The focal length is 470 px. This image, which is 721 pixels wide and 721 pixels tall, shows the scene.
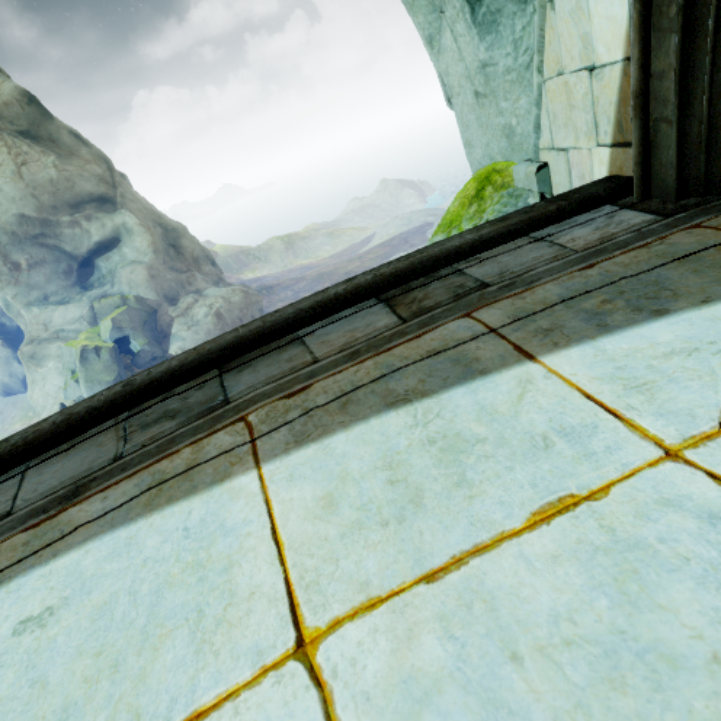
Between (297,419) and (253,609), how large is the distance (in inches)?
29.3

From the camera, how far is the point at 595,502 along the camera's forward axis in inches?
36.1

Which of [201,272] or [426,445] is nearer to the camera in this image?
[426,445]

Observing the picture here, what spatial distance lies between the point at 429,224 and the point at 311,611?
62152 millimetres

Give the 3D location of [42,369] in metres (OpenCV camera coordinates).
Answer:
(-23.00, 0.76, 33.71)

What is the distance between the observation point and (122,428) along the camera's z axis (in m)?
2.14

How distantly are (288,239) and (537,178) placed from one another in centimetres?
7232

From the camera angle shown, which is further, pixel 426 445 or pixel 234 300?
pixel 234 300

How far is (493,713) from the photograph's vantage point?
2.16 feet

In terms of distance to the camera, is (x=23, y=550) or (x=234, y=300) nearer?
(x=23, y=550)

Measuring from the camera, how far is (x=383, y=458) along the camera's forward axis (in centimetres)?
128

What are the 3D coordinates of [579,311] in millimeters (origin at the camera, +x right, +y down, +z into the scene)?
(759, -165, 1623)

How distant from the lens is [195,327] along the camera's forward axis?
3366 cm

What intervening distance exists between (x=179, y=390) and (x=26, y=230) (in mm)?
41492

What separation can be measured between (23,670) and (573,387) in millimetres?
1514

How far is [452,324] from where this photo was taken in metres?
1.89

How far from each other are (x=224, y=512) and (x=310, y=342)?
3.64ft

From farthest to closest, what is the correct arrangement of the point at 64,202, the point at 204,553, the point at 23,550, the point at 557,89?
the point at 64,202
the point at 557,89
the point at 23,550
the point at 204,553

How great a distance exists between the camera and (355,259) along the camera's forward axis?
5569 cm

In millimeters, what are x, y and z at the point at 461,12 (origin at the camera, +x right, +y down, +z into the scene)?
(889, -3058, 4234)

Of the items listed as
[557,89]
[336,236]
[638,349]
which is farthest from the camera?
[336,236]

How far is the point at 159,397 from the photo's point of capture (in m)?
2.33

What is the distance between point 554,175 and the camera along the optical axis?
3.44 meters
